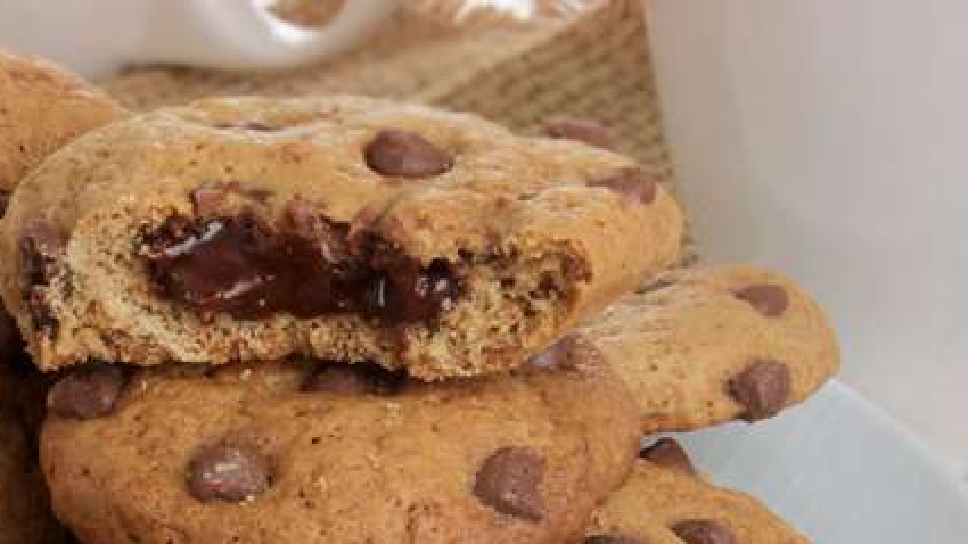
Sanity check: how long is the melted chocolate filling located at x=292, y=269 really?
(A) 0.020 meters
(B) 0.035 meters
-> B
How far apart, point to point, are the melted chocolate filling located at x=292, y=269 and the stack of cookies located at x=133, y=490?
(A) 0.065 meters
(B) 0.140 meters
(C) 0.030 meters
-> C
